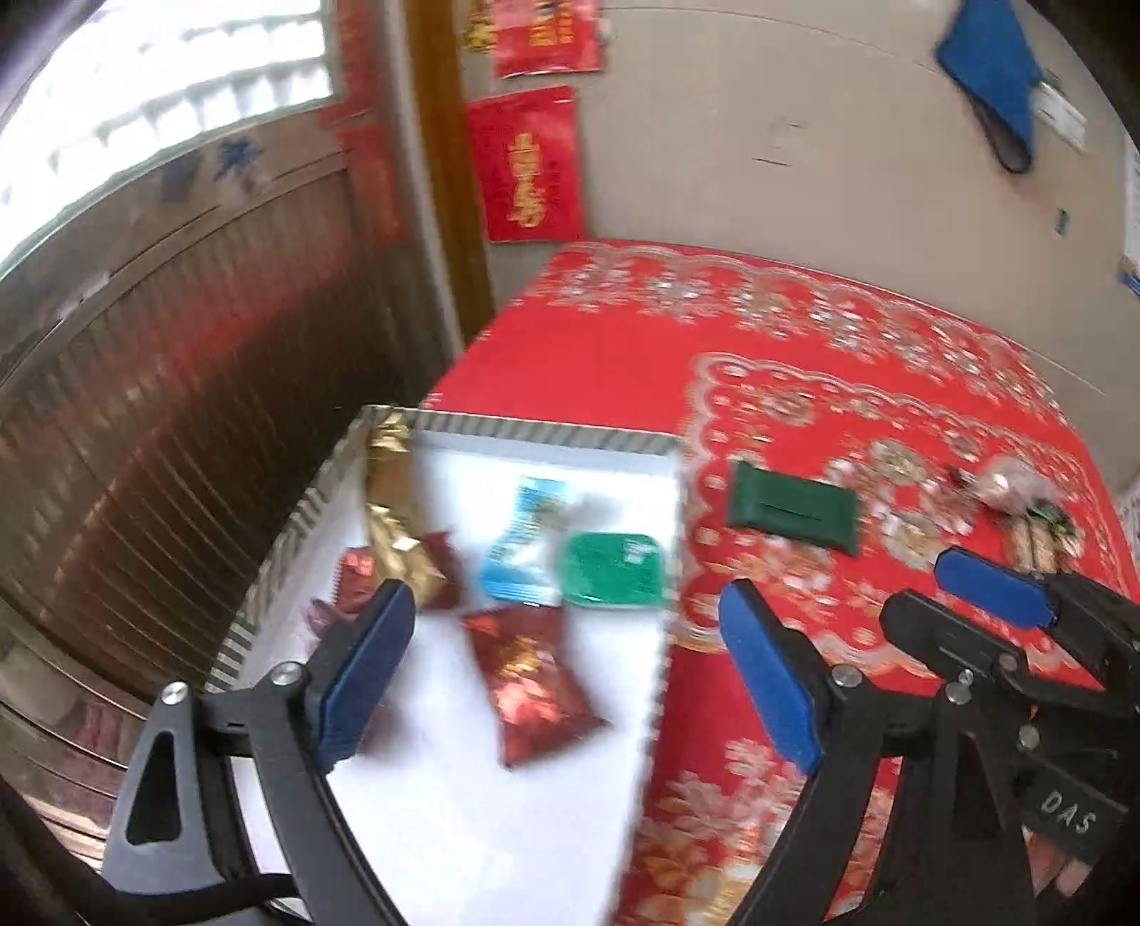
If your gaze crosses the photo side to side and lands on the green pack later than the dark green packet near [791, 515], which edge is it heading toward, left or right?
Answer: left
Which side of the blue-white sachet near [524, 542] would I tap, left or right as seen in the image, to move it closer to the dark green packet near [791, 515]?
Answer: left
